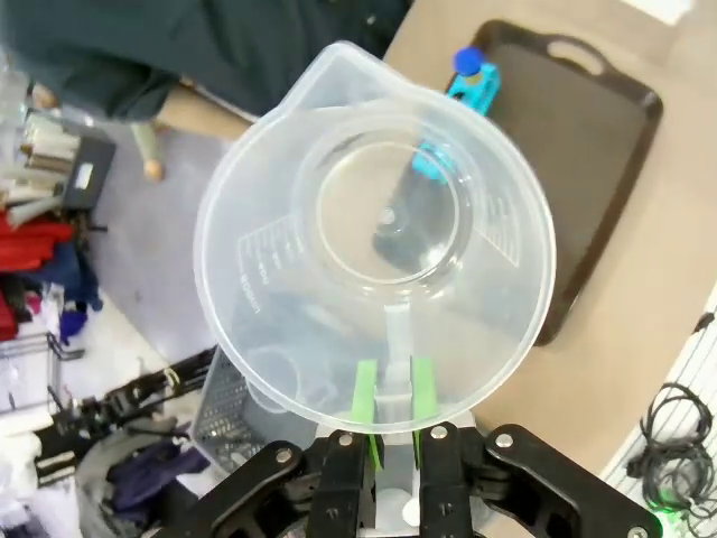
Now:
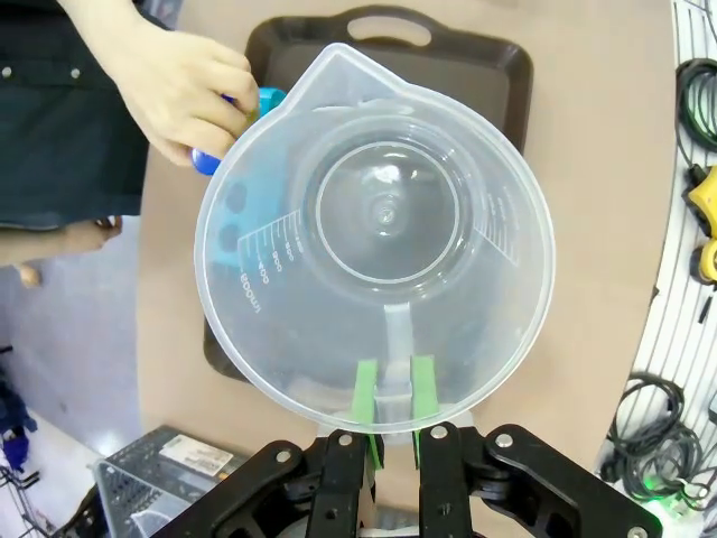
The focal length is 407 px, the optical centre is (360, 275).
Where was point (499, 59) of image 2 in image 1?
[641, 101]
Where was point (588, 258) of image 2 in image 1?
[670, 256]
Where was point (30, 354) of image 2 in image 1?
[123, 240]
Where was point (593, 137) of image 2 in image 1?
[693, 173]
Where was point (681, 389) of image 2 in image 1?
[712, 416]
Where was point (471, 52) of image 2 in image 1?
[626, 89]
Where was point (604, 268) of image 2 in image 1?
[679, 268]
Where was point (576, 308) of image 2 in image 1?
[653, 291]
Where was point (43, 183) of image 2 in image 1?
[272, 72]
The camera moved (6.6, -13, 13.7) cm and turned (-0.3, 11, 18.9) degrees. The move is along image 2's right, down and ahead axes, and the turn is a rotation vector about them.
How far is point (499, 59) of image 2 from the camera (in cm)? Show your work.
Same point in image 1: (641, 101)
Lens distortion: too large to triangulate
Depth by eye ≈ 34.5 cm
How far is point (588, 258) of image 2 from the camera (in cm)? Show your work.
Same point in image 1: (670, 256)
Lens distortion: too large to triangulate
Depth by eye ≈ 36.8 cm
